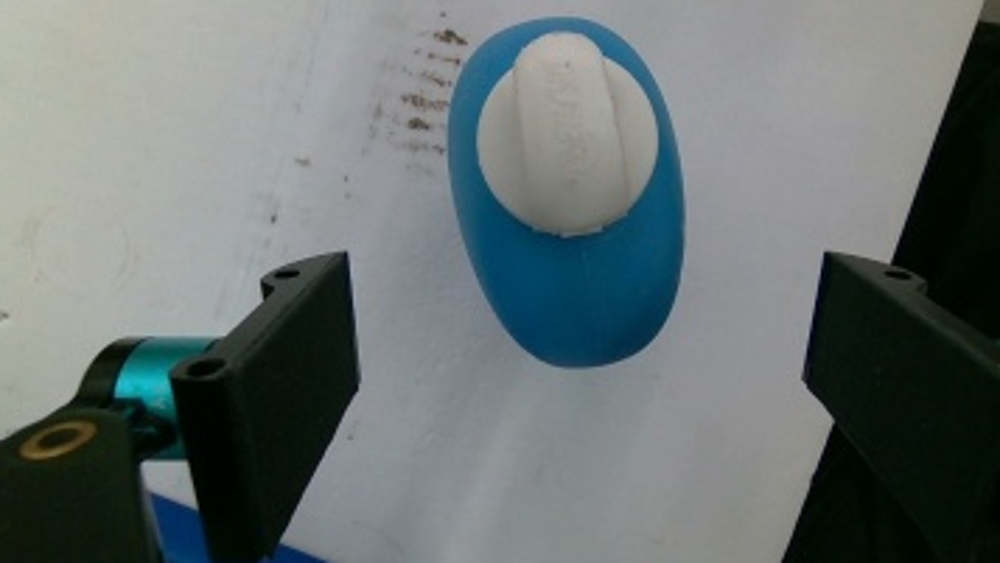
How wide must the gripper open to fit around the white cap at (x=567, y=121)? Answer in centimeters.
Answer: 3.1
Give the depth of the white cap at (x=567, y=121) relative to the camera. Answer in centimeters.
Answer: 10.0
